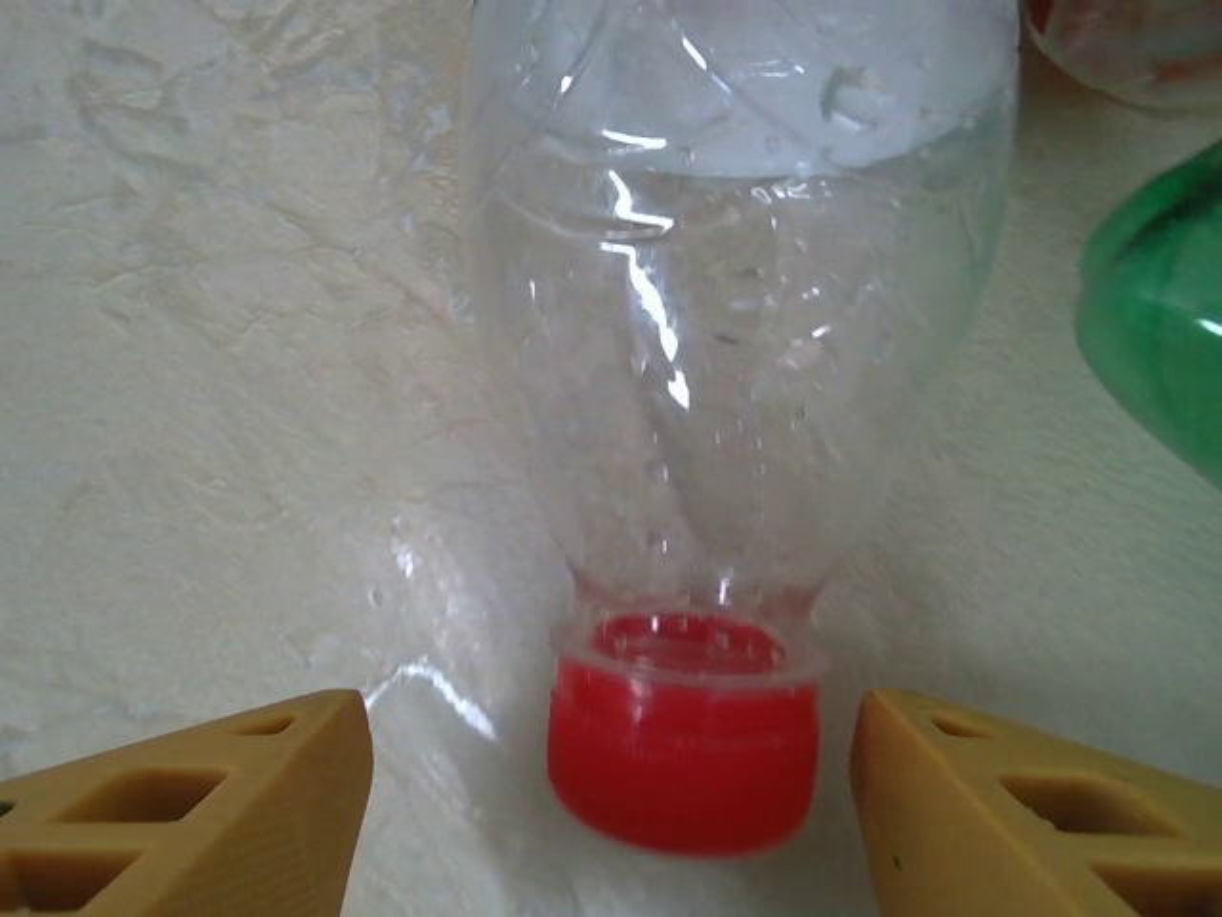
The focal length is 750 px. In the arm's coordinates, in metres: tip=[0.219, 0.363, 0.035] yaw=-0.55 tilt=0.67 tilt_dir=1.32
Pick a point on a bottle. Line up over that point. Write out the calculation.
Bottle: at (732, 205)
Spot straight below the gripper: (612, 725)
Offset right in the picture: about 0.016 m
Offset up in the picture: about 0.075 m
Picture right, in the arm's axes = (cos(yaw), sin(yaw)) = (cos(-0.55), sin(-0.55)) = (0.853, -0.523)
Picture up, in the arm's axes = (-sin(yaw), cos(yaw)) = (0.523, 0.853)
Move = offset right * picture right + offset up * picture up = 0.016 * (0.853, -0.523) + 0.075 * (0.523, 0.853) = (0.053, 0.056) m
Target = tip + move = (0.219, 0.363) + (0.053, 0.056) = (0.272, 0.419) m
Length of the move = sqrt(0.053^2 + 0.056^2) = 0.077 m
Lined up before moving (within 0.02 m)? 0.077 >= 0.02, so no
